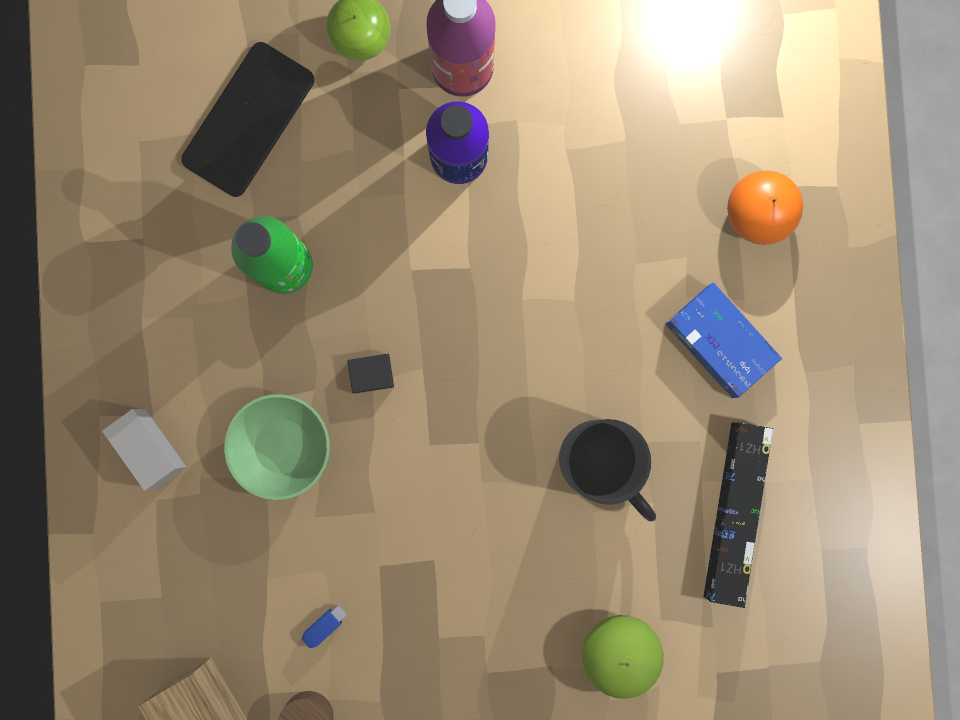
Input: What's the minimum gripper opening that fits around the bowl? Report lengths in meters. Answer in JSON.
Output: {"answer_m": 0.11}
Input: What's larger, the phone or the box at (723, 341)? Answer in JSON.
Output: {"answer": "phone"}
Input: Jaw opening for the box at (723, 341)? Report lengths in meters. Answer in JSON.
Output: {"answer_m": 0.06}
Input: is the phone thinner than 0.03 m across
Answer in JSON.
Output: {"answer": false}
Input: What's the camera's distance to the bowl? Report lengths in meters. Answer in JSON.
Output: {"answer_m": 1.22}
